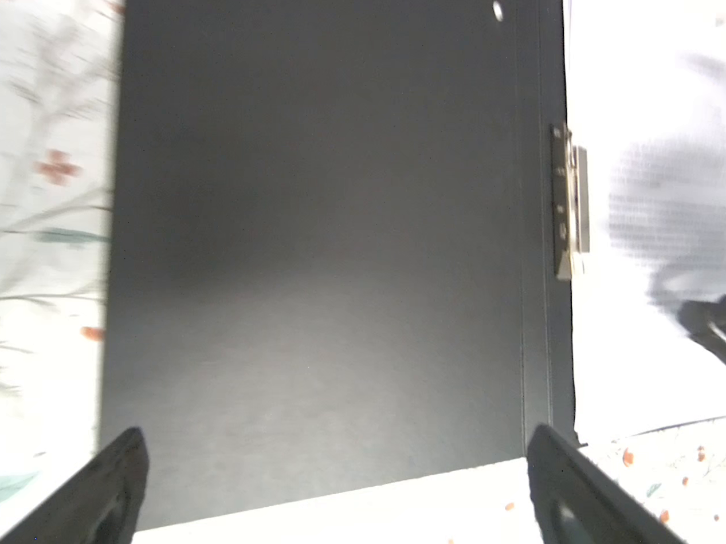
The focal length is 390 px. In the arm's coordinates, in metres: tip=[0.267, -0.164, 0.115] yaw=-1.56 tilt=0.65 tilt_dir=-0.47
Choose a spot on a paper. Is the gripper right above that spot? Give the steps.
Paper: pixel (654, 67)
Going straight down, the gripper lands at: (263, 360)
Offset right in the picture ~ 0.307 m
Offset up in the picture ~ 0.190 m
Picture right, in the arm's axes = (cos(yaw), sin(yaw)) = (cos(-1.56), sin(-1.56)) = (0.011, -1.000)
Picture up, in the arm's axes = (-sin(yaw), cos(yaw)) = (1.000, 0.011)
Move = offset right * picture right + offset up * picture up = 0.307 * (0.011, -1.000) + 0.190 * (1.000, 0.011) = (0.193, -0.305) m
New position = tip + move = (0.267, -0.164) + (0.193, -0.305) = (0.460, -0.469) m
Distance to move = sqrt(0.193**2 + (-0.305)**2) = 0.361 m
Lined up (within 0.02 m)? 0.361 >= 0.02, so no
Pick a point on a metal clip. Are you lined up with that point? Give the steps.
Metal clip: pixel (571, 155)
Going straight down, the gripper lands at: (263, 360)
Offset right in the picture ~ 0.212 m
Offset up in the picture ~ 0.115 m
Picture right, in the arm's axes = (cos(yaw), sin(yaw)) = (cos(-1.56), sin(-1.56)) = (0.011, -1.000)
Picture up, in the arm's axes = (-sin(yaw), cos(yaw)) = (1.000, 0.011)
Move = offset right * picture right + offset up * picture up = 0.212 * (0.011, -1.000) + 0.115 * (1.000, 0.011) = (0.117, -0.211) m
New position = tip + move = (0.267, -0.164) + (0.117, -0.211) = (0.384, -0.375) m
Distance to move = sqrt(0.117**2 + (-0.211)**2) = 0.241 m
Lined up (within 0.02 m)? 0.241 >= 0.02, so no
